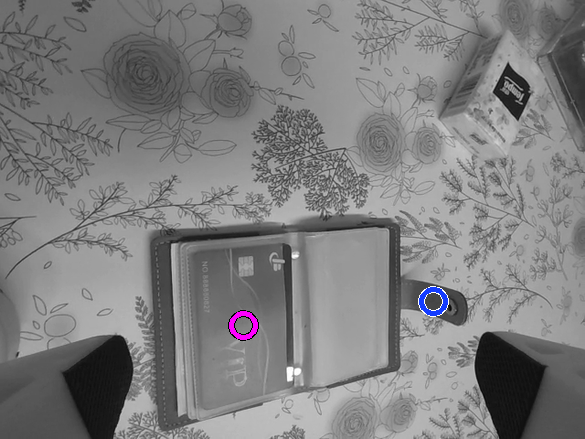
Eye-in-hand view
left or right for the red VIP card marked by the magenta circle left
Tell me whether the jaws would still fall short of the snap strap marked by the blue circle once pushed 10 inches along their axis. no
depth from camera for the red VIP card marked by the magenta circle 7.6 inches
